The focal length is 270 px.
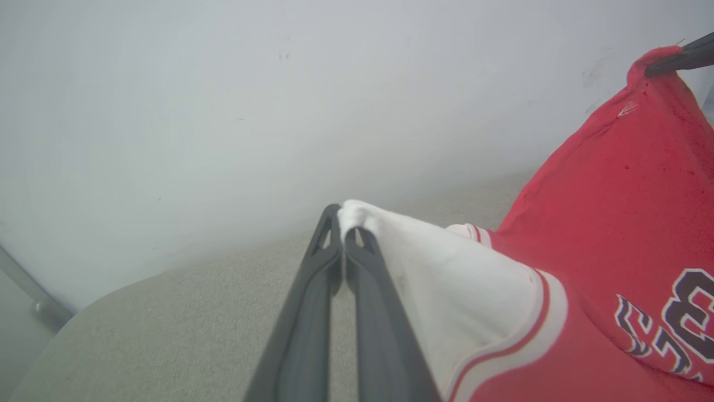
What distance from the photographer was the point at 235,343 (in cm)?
28.3

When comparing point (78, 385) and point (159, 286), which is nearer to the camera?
point (78, 385)

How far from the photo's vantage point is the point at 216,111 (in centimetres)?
50.8

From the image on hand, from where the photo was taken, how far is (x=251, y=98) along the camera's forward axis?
1.678 feet

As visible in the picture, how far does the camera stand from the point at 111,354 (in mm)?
296

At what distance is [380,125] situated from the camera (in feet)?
1.933

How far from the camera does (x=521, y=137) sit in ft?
2.251

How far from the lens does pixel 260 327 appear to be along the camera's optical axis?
0.966 feet

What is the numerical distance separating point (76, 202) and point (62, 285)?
24.6 cm

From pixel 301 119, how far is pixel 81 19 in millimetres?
379

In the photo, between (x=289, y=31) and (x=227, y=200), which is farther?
(x=227, y=200)

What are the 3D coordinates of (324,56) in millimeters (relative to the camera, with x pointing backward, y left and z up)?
(-507, 62, 253)

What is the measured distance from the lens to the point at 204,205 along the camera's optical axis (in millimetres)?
585

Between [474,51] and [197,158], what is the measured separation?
0.606m

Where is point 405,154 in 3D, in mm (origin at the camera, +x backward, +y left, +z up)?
(-630, -109, 86)

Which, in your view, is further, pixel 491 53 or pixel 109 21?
pixel 491 53

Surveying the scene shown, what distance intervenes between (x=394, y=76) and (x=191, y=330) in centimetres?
53.4
